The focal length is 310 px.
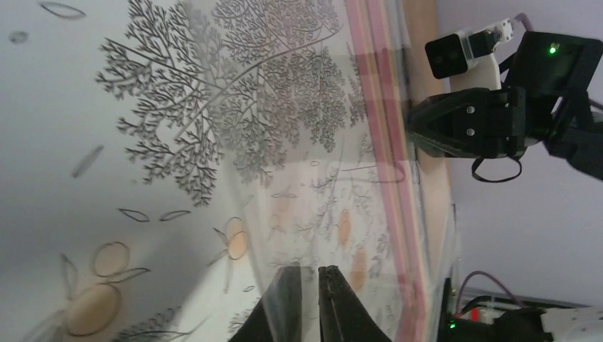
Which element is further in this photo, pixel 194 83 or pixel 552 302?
pixel 552 302

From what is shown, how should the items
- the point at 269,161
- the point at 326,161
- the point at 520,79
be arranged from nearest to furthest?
the point at 269,161 → the point at 326,161 → the point at 520,79

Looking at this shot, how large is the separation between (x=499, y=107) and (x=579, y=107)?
9.6 cm

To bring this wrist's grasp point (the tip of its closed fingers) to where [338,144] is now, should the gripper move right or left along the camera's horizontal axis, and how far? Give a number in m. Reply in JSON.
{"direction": "right", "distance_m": 0.019}

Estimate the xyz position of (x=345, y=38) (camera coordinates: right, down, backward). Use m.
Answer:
(0.028, -0.084, -0.197)

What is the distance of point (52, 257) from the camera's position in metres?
0.062

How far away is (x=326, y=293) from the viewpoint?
71 mm

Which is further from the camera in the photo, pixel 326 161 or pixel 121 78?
pixel 326 161

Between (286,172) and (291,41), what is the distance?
60 mm

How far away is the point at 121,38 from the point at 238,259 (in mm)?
75

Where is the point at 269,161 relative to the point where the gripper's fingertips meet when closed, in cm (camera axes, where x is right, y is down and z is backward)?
(-1.6, -3.8, -3.0)

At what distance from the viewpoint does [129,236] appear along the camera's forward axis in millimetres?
76

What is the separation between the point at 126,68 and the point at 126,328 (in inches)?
2.53

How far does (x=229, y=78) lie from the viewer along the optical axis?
4.21 inches

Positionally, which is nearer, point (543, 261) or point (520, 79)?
point (520, 79)

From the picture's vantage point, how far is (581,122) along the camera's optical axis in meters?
0.306

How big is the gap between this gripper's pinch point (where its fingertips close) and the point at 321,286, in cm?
2.1

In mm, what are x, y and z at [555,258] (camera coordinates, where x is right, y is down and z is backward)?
(566, 198, -683)

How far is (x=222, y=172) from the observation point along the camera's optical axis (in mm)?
103

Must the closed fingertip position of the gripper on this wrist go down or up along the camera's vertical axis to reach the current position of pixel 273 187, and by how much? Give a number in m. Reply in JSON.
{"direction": "up", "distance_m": 0.027}

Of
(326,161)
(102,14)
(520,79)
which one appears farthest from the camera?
(520,79)

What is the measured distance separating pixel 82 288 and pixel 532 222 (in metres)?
0.816

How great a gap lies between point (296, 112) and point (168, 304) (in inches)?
3.69

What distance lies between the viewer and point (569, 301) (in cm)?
72.2

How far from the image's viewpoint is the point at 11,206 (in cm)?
5.7

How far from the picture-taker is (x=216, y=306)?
0.100 m

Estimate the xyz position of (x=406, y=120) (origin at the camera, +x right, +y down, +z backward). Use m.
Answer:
(0.099, -0.047, -0.293)
